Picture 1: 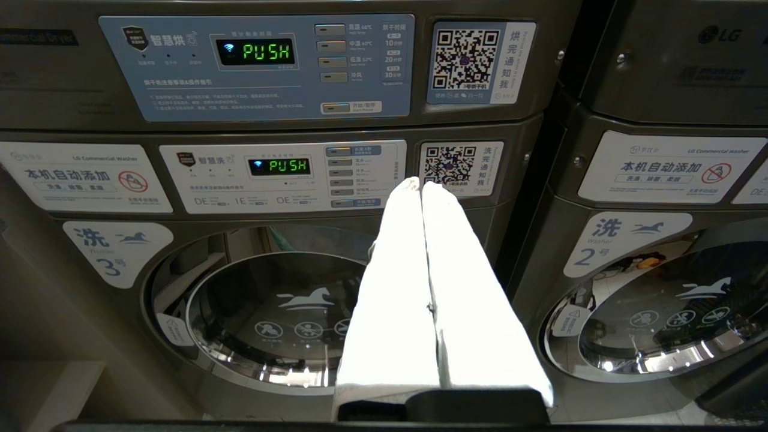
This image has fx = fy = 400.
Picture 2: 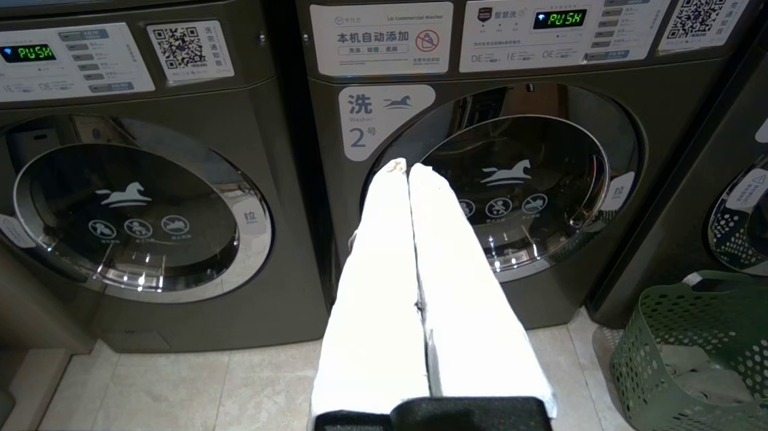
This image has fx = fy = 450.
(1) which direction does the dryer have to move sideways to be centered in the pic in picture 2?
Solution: left
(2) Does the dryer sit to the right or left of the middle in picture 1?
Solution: left
